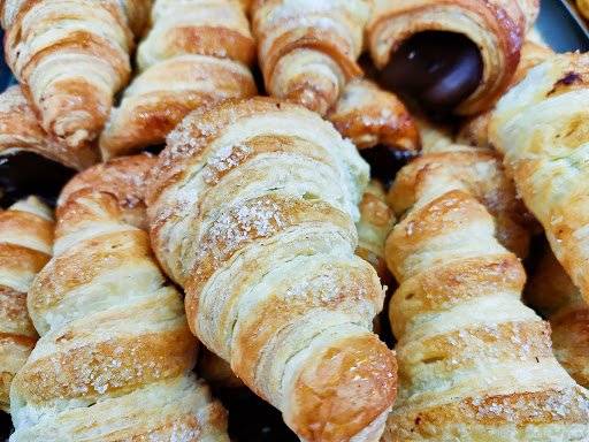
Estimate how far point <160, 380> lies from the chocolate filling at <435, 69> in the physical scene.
Approx. 0.144 metres
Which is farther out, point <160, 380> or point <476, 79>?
Point <476, 79>
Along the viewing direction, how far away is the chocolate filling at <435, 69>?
Approx. 0.267 metres
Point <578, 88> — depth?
Approx. 0.235 metres
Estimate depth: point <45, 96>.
Approx. 0.246 metres
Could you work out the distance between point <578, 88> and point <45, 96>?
Approx. 0.173 metres
